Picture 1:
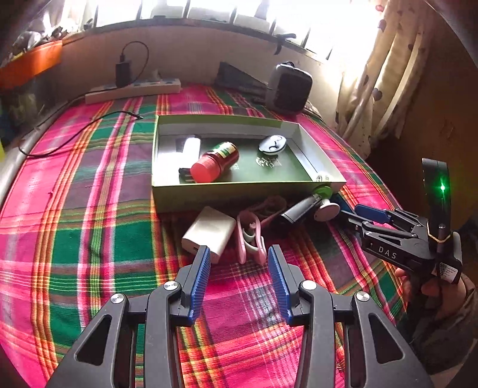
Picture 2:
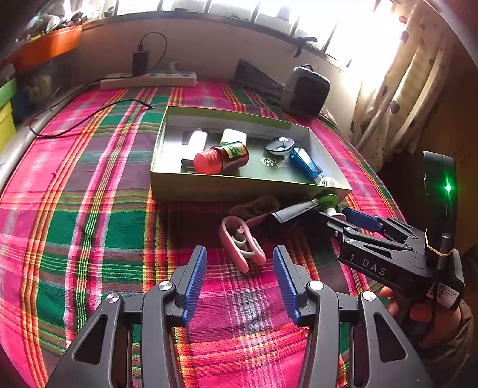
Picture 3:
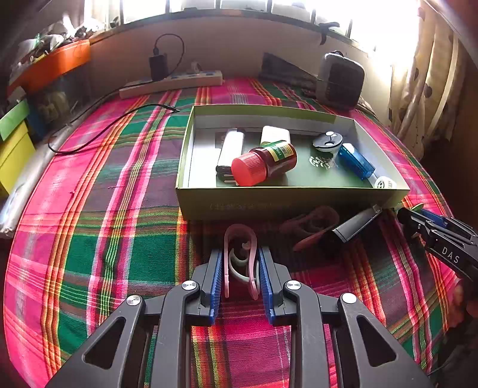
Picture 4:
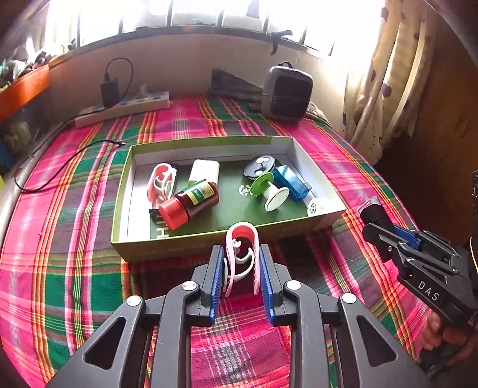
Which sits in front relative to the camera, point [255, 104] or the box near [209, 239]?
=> the box near [209, 239]
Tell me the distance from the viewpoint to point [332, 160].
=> 12.8in
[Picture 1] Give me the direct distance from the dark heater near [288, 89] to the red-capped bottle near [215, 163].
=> 13.7in
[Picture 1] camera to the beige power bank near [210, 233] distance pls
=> 5.7in
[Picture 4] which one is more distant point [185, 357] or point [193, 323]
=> point [193, 323]
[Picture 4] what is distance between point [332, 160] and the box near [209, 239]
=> 11.7in
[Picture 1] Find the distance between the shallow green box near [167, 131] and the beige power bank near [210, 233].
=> 7.2in
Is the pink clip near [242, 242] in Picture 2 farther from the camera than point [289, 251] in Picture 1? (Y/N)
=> N
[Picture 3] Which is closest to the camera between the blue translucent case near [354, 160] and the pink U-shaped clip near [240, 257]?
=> the pink U-shaped clip
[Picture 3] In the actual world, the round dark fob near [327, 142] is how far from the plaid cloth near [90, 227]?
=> 10.9in
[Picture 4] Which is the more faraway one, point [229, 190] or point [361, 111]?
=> point [361, 111]
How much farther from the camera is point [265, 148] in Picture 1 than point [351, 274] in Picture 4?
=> 3.6in
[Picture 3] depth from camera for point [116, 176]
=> 6.7in
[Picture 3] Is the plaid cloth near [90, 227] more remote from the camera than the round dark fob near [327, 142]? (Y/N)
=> N
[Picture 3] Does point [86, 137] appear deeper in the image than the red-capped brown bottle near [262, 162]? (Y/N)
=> Y
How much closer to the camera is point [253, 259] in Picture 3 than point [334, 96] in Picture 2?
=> 18.2in
